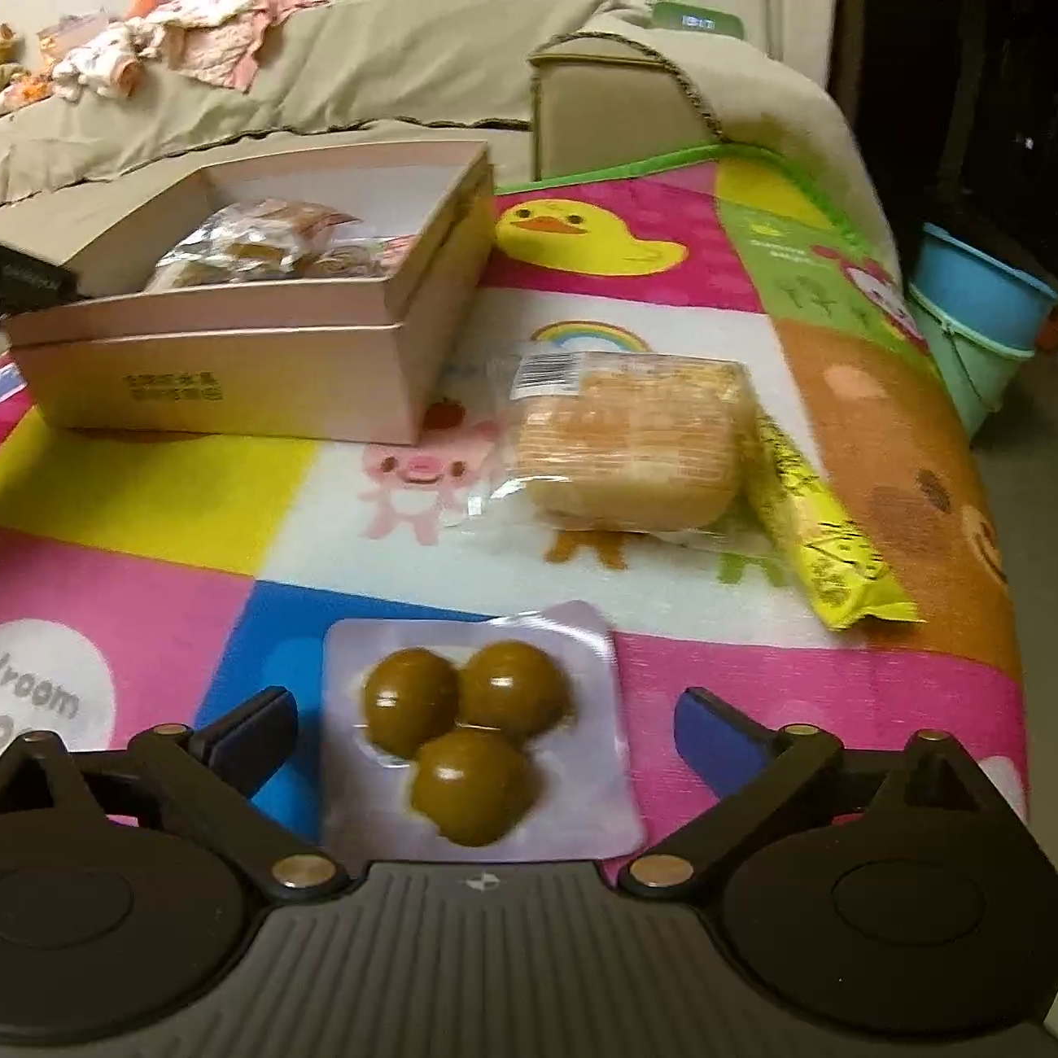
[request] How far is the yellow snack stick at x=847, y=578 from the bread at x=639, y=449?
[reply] About 0.073m.
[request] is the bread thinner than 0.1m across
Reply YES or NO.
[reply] YES.
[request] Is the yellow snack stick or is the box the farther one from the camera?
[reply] The box.
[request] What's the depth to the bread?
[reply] About 0.170m.
